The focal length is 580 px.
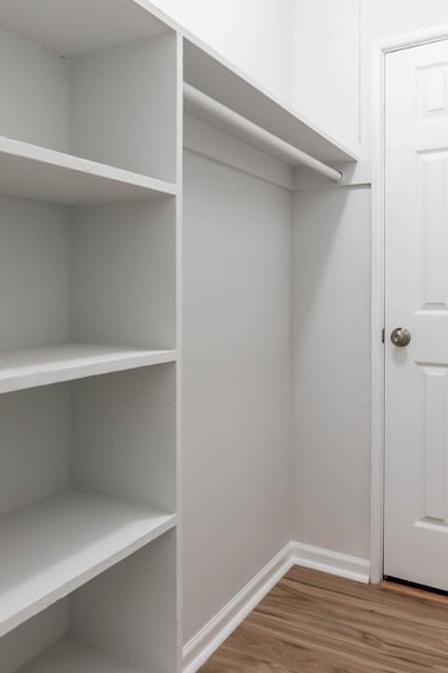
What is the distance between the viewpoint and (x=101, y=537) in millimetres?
1104

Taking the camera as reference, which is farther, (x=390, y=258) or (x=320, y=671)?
(x=390, y=258)

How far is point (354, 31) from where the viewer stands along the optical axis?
2.26 metres

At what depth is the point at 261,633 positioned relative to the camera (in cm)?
199

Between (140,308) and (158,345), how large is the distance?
0.30 ft

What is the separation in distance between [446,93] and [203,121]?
101 cm

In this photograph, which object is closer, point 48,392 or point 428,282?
point 48,392

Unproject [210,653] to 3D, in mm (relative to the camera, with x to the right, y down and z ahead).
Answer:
(-43, 995, 1885)

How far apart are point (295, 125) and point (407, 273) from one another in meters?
0.78

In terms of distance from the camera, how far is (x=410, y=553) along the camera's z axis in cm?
229

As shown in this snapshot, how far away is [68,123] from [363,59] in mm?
1460

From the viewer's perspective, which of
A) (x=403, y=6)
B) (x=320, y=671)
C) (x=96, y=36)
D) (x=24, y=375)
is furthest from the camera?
(x=403, y=6)

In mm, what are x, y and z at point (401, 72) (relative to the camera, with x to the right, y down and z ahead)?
(681, -1016, 2184)

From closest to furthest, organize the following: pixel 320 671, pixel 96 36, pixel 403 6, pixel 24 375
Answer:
pixel 24 375, pixel 96 36, pixel 320 671, pixel 403 6

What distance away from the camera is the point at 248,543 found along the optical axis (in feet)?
7.06

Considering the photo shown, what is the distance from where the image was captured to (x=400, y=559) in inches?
90.9

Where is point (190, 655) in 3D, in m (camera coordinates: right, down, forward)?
(-0.10, 0.96, 1.80)

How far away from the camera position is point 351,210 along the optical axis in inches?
90.6

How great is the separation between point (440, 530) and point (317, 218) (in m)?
1.29

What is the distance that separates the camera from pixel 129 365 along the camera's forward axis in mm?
1059

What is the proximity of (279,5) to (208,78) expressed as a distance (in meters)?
1.15

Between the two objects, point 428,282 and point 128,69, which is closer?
point 128,69

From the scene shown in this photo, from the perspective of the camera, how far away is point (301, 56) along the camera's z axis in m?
2.38
